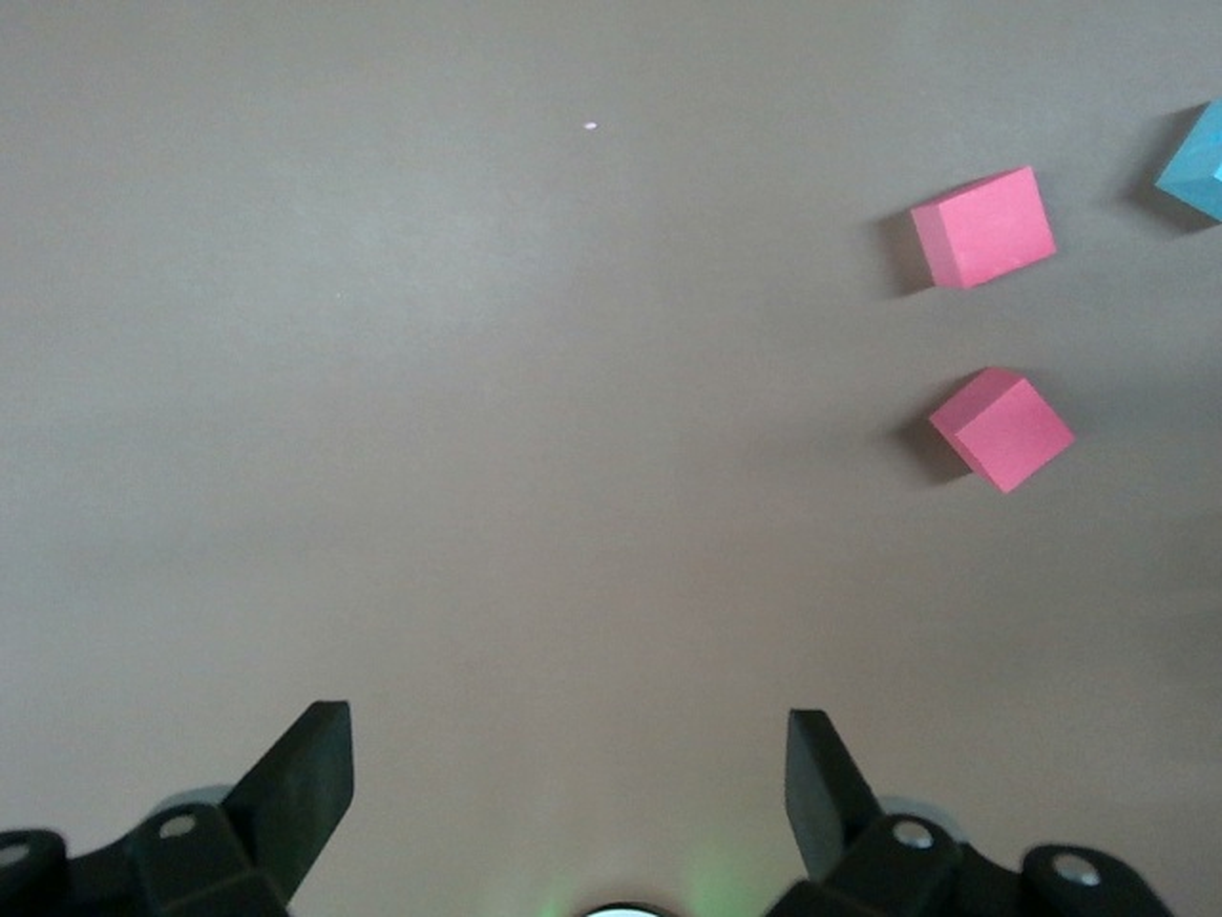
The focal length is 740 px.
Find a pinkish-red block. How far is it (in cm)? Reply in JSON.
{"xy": [982, 230], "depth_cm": 48.0}
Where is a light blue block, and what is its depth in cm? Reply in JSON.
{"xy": [1190, 176], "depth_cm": 48.6}
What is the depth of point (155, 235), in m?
0.577
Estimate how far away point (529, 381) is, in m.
0.587
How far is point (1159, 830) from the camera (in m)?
0.649
